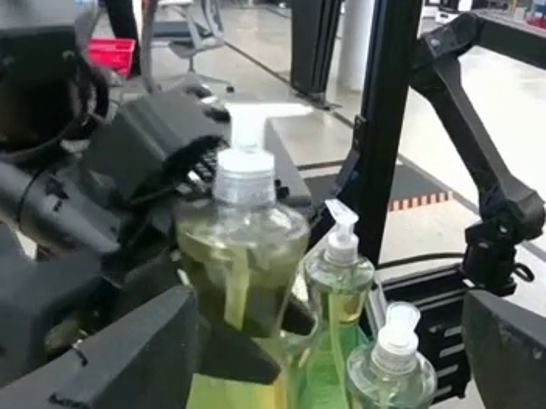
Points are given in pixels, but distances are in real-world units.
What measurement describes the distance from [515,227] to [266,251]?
547 mm

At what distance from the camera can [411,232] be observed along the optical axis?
2.529 m

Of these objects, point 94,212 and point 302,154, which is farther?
point 302,154

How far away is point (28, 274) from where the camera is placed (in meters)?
0.201

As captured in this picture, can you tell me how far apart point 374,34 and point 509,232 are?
352 millimetres

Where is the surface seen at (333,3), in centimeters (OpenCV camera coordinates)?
(45.3, -148.5, 376.7)

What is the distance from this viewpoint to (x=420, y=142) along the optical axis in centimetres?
353.1

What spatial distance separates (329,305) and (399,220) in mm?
2298

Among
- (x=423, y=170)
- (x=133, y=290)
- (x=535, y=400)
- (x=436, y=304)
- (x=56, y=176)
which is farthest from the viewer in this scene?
(x=423, y=170)

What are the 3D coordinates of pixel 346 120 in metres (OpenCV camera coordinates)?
(0.561, -0.638, 3.857)

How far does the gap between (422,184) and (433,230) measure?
0.521m

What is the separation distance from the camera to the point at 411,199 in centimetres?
281.6

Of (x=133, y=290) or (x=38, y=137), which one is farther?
(x=38, y=137)

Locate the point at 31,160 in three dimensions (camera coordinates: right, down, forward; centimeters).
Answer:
(-12.0, -2.2, 25.6)

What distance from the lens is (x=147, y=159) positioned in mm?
225

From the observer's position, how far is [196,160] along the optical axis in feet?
0.788

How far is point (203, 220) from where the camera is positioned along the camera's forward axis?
221 mm

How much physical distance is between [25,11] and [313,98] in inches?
159.81

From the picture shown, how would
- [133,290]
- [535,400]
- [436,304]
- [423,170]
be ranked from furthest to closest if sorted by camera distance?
[423,170], [436,304], [133,290], [535,400]

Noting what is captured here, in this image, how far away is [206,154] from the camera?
242mm

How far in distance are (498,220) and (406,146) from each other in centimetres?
287.7

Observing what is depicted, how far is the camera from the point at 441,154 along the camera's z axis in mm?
3358

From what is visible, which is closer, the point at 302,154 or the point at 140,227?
the point at 140,227
